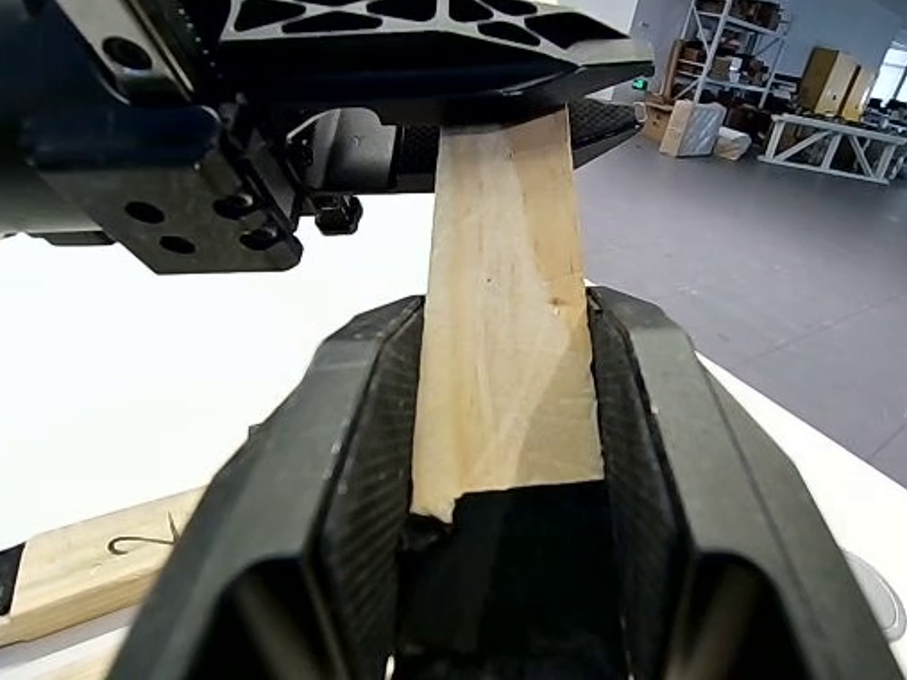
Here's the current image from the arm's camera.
the wooden leg at x=507, y=403 est. width: 2.7 cm.
camera depth of the wooden leg at x=507, y=403: 8.4 cm.
